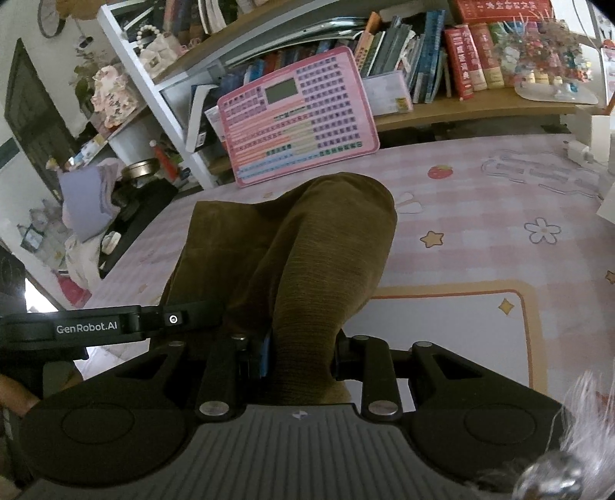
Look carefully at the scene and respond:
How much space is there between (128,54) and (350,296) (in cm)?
74.4

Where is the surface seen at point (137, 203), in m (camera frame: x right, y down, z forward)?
(-0.489, -0.161, 0.771)

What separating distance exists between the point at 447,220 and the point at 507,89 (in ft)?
1.316

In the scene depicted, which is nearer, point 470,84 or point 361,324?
point 361,324

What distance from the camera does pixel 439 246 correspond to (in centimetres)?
26.8

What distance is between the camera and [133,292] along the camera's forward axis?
0.494 meters

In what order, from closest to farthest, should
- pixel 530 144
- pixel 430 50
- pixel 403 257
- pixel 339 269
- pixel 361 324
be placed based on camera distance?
pixel 339 269 < pixel 361 324 < pixel 403 257 < pixel 530 144 < pixel 430 50

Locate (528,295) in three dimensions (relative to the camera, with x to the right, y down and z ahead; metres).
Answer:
(0.194, 0.033, 0.183)

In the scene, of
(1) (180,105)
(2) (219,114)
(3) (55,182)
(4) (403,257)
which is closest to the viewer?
(4) (403,257)

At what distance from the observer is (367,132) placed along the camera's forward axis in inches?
18.28

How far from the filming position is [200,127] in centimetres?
60.3

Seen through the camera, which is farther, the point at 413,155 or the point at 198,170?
the point at 198,170

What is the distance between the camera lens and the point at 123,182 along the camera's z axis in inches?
31.11

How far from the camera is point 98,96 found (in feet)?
1.893

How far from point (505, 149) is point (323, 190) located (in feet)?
1.156

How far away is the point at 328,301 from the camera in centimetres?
12.8

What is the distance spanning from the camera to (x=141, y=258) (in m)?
0.599

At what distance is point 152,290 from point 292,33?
20.74 inches

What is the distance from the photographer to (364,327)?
0.241 meters

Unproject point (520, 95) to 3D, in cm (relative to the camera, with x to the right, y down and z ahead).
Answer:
(40.8, -29.4, 34.3)

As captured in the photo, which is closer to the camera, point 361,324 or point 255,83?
point 361,324

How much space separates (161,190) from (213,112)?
13.83 inches

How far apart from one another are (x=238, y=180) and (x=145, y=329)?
0.460m
